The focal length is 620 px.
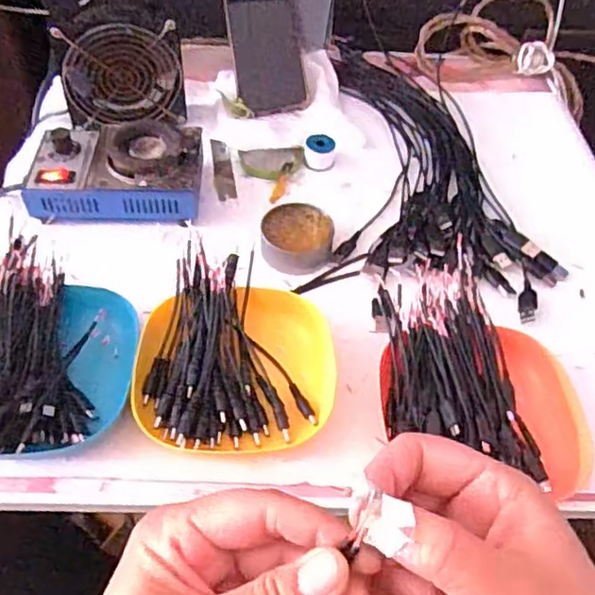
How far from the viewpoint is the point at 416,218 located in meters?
0.564

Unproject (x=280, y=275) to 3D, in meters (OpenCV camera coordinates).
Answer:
(-0.015, -0.019, 0.535)

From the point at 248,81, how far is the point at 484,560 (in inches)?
25.72

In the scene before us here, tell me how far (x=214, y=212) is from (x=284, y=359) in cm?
18.4

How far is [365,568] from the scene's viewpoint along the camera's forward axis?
220mm

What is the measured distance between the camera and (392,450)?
23.9 cm

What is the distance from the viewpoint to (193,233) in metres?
0.496

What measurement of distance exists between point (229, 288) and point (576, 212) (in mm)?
343

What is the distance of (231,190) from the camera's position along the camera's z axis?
606 millimetres

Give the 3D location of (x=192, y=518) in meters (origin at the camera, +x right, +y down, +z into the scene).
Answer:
(-0.039, 0.082, 0.232)

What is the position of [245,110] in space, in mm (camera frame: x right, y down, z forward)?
(-56, -201, 669)

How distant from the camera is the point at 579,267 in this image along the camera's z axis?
551 mm

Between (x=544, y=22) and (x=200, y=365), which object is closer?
(x=200, y=365)

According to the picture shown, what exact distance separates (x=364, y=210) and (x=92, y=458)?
32.8cm

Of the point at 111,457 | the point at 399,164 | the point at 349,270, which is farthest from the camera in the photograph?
the point at 399,164

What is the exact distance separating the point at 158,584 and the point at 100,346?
10.90 inches

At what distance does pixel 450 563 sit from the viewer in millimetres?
205

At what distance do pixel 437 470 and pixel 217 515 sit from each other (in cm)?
8.7

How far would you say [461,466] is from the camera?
24.8cm

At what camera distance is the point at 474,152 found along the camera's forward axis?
65.8 centimetres

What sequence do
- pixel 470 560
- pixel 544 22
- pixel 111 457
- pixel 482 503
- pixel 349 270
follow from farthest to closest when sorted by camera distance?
pixel 544 22 → pixel 349 270 → pixel 111 457 → pixel 482 503 → pixel 470 560

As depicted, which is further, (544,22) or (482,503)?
(544,22)
